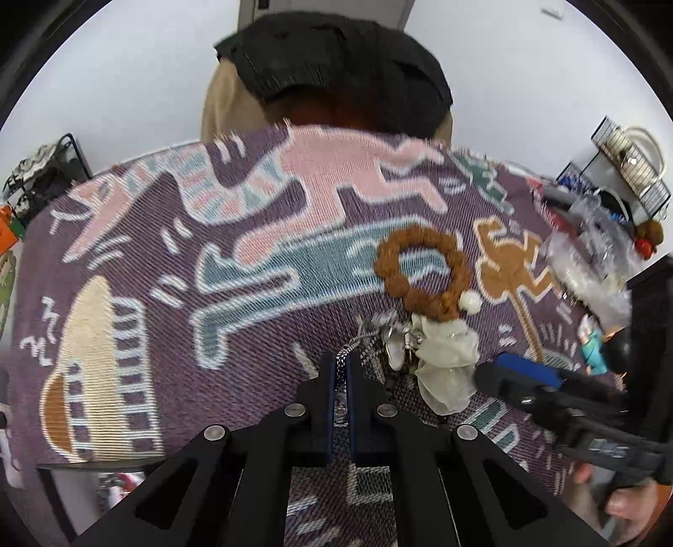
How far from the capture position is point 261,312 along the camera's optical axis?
0.175m

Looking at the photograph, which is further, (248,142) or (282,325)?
(248,142)

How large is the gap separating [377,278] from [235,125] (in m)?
0.340

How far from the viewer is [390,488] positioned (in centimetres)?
13.5

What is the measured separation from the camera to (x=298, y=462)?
67 millimetres

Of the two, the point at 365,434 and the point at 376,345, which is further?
the point at 376,345

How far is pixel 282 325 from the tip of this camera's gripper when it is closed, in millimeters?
59

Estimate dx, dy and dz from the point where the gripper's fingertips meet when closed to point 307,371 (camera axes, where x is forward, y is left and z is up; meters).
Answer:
(0.032, 0.020, -0.017)

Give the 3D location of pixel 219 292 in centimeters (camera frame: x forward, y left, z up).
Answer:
(17.4, 8.7, 0.0)

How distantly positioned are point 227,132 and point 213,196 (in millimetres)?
213

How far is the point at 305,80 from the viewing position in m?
0.290

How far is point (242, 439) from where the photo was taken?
0.066 m

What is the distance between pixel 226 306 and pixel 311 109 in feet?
1.380

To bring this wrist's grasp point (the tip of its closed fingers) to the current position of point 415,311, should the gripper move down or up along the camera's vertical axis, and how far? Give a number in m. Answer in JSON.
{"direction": "up", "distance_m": 0.021}

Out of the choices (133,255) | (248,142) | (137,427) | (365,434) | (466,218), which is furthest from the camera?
(466,218)

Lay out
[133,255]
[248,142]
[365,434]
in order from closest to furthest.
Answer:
[365,434] < [133,255] < [248,142]

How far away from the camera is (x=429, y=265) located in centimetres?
22.3

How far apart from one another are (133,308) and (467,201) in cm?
37.2

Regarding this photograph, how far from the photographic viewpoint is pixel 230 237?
0.196 meters

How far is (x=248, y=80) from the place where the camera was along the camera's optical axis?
0.271m

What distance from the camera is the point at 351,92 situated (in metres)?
0.378

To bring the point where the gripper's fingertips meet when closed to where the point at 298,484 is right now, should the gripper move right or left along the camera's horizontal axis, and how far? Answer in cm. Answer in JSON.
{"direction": "left", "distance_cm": 2.5}

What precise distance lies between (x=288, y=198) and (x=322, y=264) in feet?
0.255

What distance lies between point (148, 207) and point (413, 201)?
0.908 feet

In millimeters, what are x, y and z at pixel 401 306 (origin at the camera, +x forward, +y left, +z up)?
(198, -49, -10)

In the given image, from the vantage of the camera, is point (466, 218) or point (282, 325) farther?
point (466, 218)

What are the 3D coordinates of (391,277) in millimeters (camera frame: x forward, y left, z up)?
(190, -39, 12)
